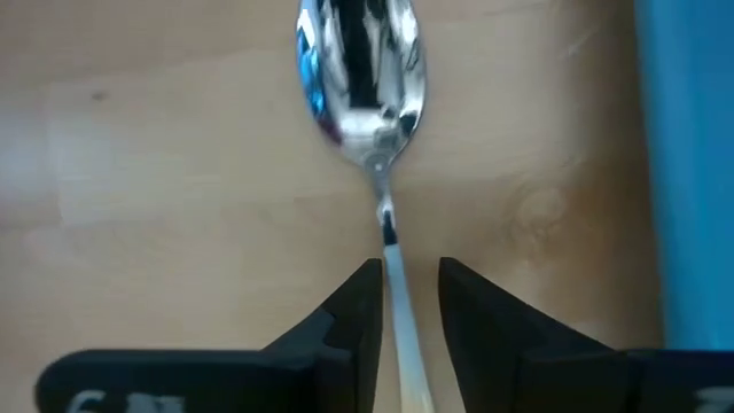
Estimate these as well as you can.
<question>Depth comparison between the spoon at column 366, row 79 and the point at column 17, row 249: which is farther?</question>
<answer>The point at column 17, row 249</answer>
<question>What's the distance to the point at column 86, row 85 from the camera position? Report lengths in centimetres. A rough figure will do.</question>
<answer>13 cm</answer>
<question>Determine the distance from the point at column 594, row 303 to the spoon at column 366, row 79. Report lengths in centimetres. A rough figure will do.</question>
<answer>10 cm</answer>
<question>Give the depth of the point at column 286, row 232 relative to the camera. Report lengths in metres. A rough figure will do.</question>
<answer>0.13 m</answer>
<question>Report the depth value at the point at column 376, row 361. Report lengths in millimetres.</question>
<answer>90 mm</answer>
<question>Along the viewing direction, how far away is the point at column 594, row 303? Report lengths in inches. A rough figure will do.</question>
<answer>5 in</answer>
